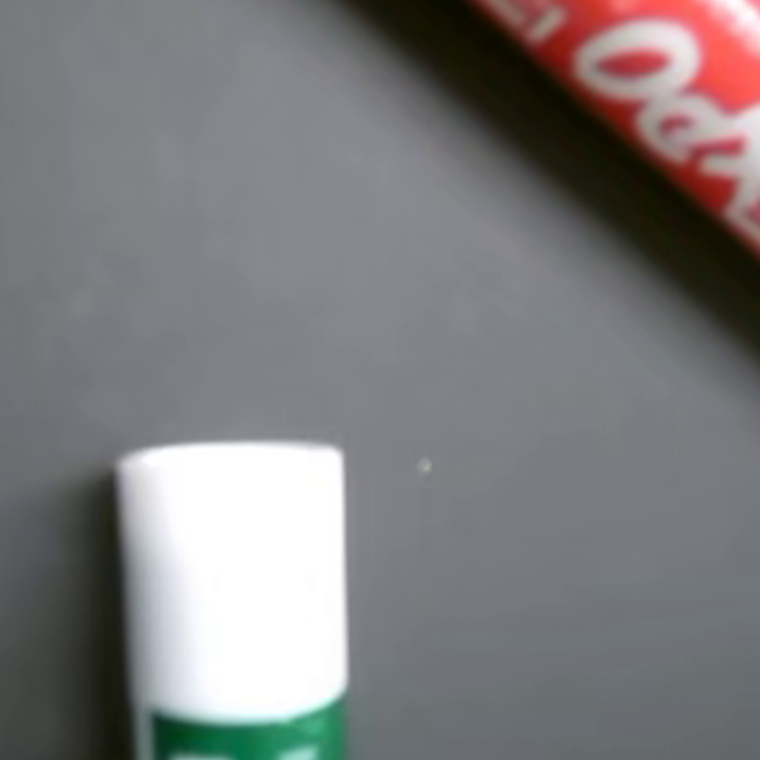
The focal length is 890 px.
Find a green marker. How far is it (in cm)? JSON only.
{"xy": [233, 528], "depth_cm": 7.7}
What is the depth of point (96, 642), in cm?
9.6
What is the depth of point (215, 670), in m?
0.08
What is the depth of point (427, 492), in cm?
9.9
